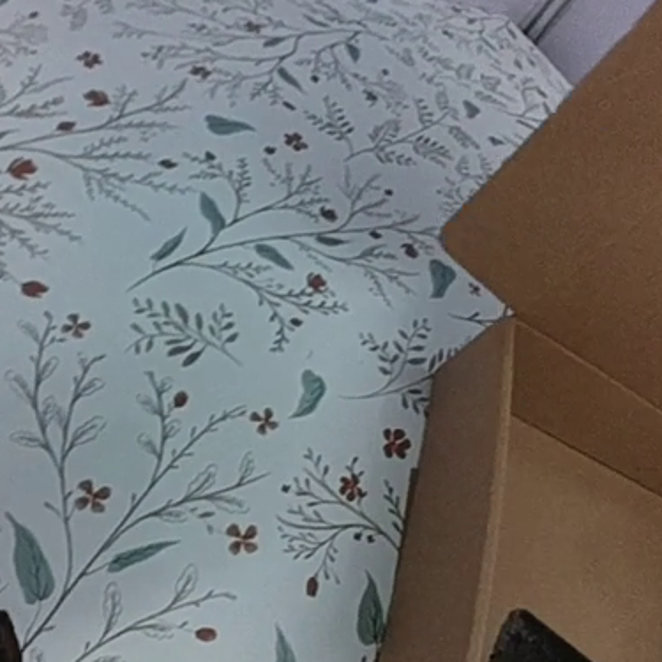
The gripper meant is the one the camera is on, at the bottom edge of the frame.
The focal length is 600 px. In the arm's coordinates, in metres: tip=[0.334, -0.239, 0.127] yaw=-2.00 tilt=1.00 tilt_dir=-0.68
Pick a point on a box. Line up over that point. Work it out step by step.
Box: at (608, 431)
Going straight down, the gripper lands at: (127, 652)
Error right in the picture ≈ 0.255 m
Error up in the picture ≈ 0.108 m
Picture right, in the arm's axes = (cos(yaw), sin(yaw)) = (cos(-2.00), sin(-2.00)) = (-0.416, -0.909)
Picture up, in the arm's axes = (-sin(yaw), cos(yaw)) = (0.909, -0.416)
Move = error right · picture right + error up · picture up = 0.255 · (-0.416, -0.909) + 0.108 · (0.909, -0.416) = (-0.008, -0.277) m
Goal = tip + move = (0.334, -0.239) + (-0.008, -0.277) = (0.326, -0.516) m
Length of the move = √((-0.008)² + (-0.277)²) = 0.277 m
Lined up before the move (within 0.02 m)? 0.277 ≥ 0.02, so no
